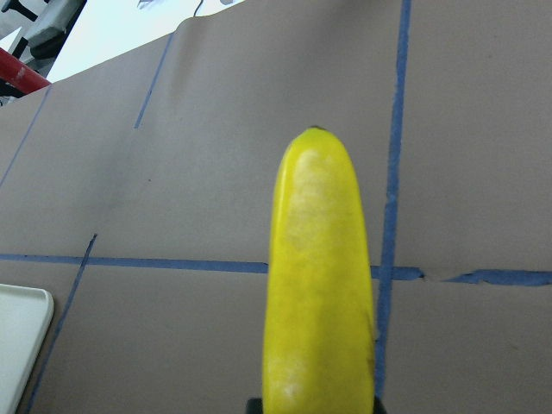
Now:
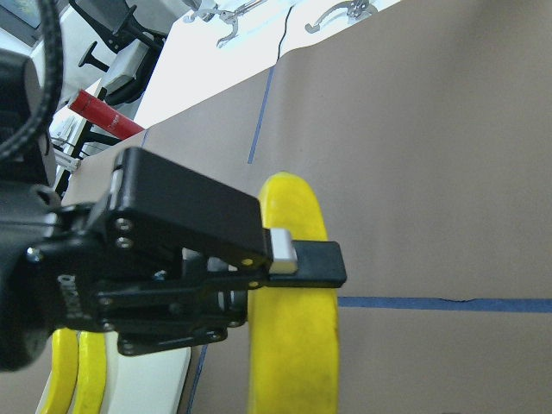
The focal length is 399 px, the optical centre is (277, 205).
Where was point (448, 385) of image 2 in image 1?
[256, 338]
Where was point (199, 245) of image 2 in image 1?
moved
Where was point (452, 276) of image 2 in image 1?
hidden
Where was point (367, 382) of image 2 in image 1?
[195, 337]
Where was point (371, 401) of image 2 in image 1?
[195, 354]
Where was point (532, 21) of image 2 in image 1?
[383, 14]
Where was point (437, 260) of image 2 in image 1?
[269, 227]
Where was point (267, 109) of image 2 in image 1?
[160, 75]
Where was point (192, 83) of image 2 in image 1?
[108, 42]
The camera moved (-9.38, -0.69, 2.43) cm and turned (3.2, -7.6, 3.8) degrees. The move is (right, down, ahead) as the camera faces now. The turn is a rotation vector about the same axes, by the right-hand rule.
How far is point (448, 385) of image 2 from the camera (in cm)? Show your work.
Same point in image 1: (256, 338)
Lens distortion: small
With the camera's turn undone = (256, 338) rotated by (-3.2, 7.6, -3.8) degrees = (319, 363)
Disparity in x = 319 - 448 = -129 px
Pixels from centre = 319 - 277 = 42 px
Depth = (focal length * move right - pixels from centre * move ahead) / disparity = (399 * (-9.38) - 42 * 2.43) / (-129) = (-3742.62 - 102.06) / (-129) = -3844.68 / (-129) = 29.8 cm
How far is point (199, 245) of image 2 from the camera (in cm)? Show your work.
Same point in image 1: it moved, so can't triangulate
Estimated depth: about 14.8 cm
